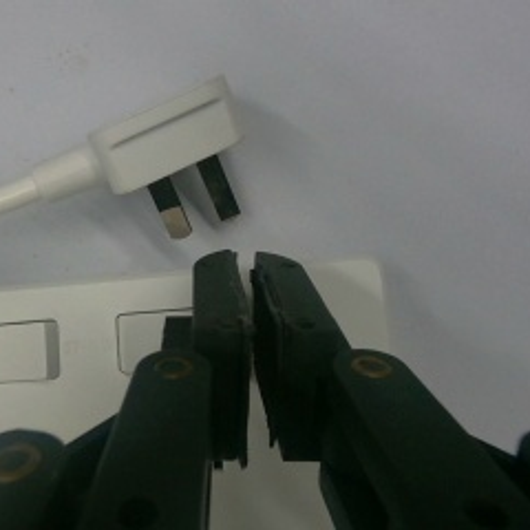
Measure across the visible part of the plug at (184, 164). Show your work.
Actual span ≈ 3.0 cm
Opposite edges: (118, 194), (237, 141)
Span in the image = sqrt((237 - 118)^2 + (194 - 141)^2) = 130 px
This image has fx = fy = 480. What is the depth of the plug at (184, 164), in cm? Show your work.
Distance from the camera = focal length * actual span / span in the image = 480 * 3.0 / 130 = 11.1 cm
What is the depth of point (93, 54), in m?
0.147
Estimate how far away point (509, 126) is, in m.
0.134
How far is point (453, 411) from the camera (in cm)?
12.6
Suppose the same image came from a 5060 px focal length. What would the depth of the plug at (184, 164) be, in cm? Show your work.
Distance from the camera = focal length * actual span / span in the image = 5060 * 3.0 / 130 = 116.8 cm
